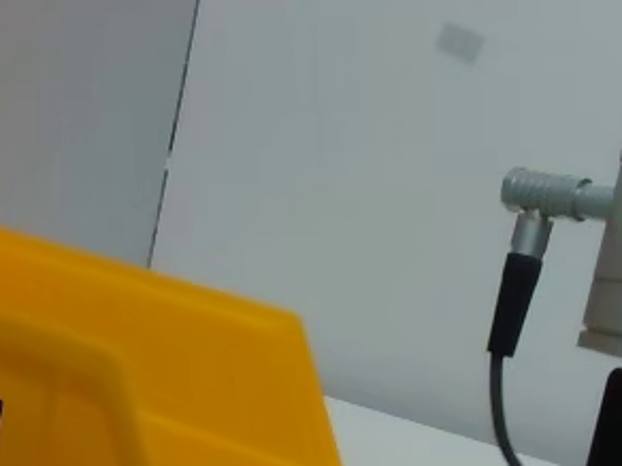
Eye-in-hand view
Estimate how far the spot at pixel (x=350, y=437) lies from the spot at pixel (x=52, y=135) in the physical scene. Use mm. 269 mm
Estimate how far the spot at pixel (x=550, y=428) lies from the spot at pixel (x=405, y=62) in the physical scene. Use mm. 276 mm
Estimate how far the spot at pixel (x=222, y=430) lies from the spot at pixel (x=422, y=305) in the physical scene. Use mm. 399 mm
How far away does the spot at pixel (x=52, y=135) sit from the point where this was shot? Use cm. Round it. 82 cm
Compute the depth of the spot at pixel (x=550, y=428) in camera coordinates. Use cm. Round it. 91 cm
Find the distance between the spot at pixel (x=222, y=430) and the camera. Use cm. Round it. 55 cm
